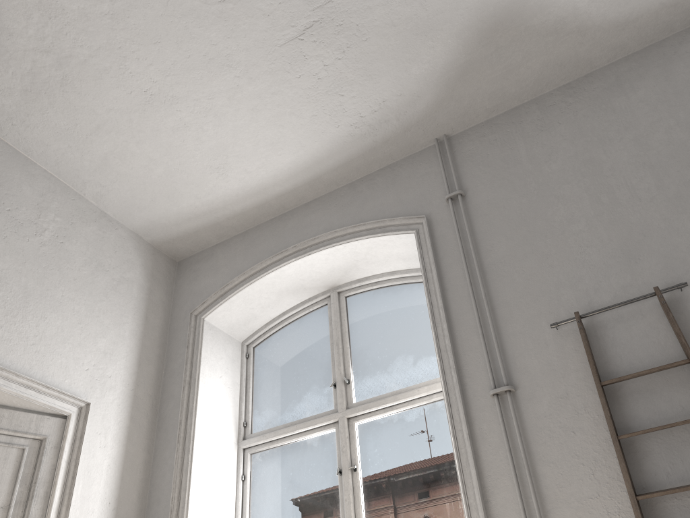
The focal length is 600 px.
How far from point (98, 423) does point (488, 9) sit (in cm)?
349

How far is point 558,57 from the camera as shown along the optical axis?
12.3 feet

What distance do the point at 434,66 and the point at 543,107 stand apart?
785 millimetres

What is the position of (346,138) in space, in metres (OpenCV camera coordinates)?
(0.01, -0.87, 4.16)

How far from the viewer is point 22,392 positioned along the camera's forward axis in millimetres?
3442

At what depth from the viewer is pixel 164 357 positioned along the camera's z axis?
4.58 meters

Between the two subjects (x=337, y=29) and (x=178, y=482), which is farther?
(x=178, y=482)

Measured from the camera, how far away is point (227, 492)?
13.5 ft

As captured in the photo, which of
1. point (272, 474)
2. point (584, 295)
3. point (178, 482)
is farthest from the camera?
point (272, 474)

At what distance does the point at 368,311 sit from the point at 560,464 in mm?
1967

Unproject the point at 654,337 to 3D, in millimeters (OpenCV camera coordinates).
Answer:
(1472, 349, 2841)

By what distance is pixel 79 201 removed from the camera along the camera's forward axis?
4382 millimetres

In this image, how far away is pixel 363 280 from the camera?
180 inches

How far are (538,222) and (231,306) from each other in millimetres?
2369

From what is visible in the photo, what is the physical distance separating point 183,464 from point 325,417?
3.24ft

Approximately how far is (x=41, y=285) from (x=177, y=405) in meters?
1.23

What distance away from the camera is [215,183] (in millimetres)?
4417

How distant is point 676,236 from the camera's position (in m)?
3.03

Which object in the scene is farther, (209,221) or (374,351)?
(209,221)

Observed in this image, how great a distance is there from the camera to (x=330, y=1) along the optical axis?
11.0 ft

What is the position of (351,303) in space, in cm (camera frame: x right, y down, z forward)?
(5, 30, 458)

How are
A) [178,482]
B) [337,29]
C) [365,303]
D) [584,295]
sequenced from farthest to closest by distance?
[365,303], [178,482], [337,29], [584,295]

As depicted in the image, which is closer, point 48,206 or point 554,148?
point 554,148
